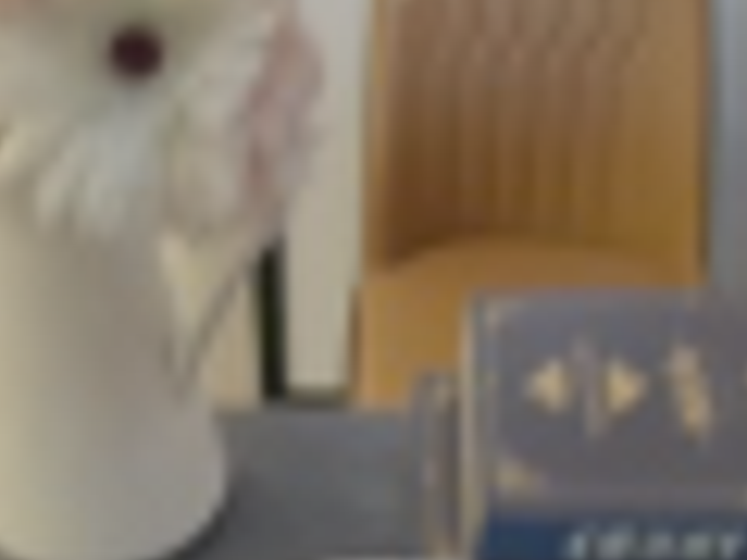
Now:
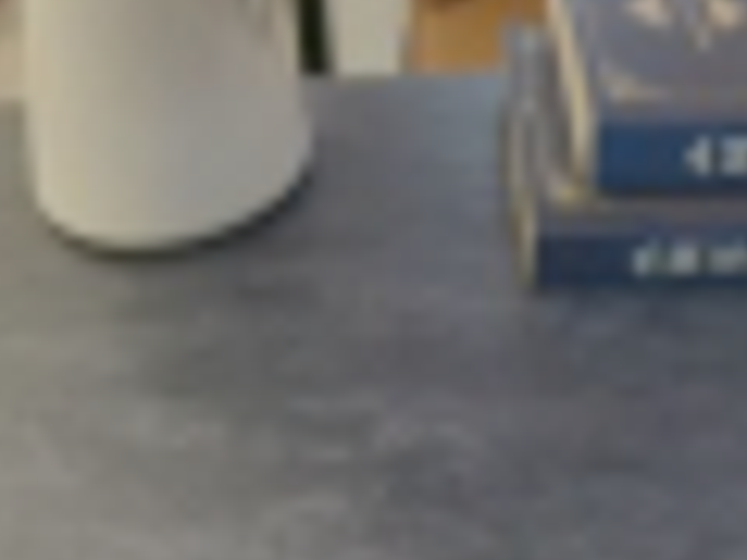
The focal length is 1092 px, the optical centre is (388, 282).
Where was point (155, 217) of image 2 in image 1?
[80, 549]
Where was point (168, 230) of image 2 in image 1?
out of view
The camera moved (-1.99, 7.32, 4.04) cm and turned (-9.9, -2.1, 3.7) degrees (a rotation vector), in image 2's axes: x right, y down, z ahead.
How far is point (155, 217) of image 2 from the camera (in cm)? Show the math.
In image 1: (80, 549)
Lens distortion: too large to triangulate
Depth ≈ 44.4 cm
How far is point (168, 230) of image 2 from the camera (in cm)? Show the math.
In image 1: out of view, so can't triangulate
Depth ≈ 44.7 cm
